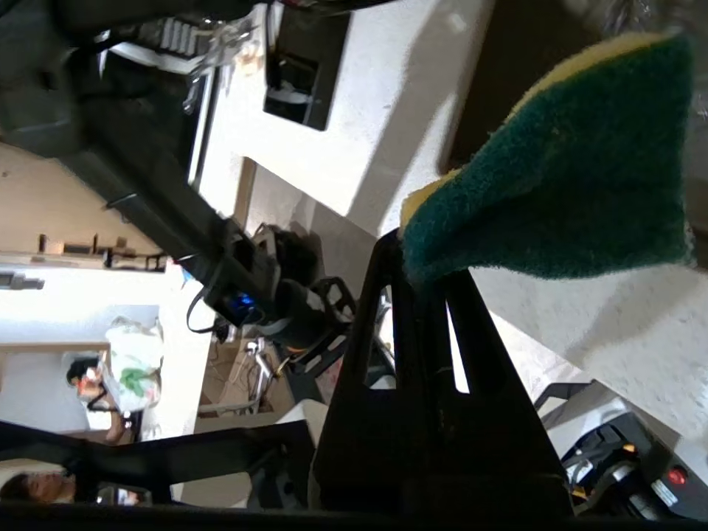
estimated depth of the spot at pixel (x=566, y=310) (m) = 0.368
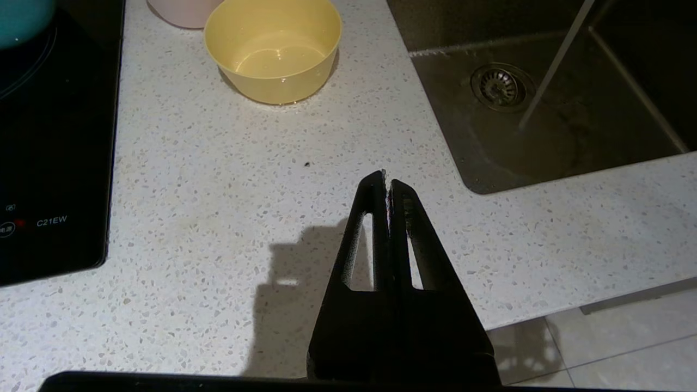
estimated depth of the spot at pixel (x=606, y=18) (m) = 0.656
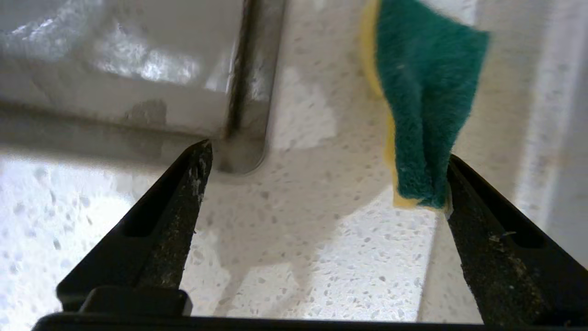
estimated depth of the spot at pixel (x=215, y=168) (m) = 0.146
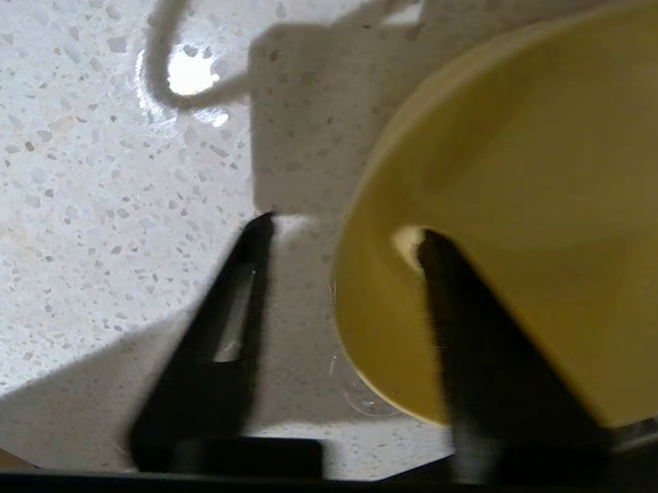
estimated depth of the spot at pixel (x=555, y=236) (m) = 0.153
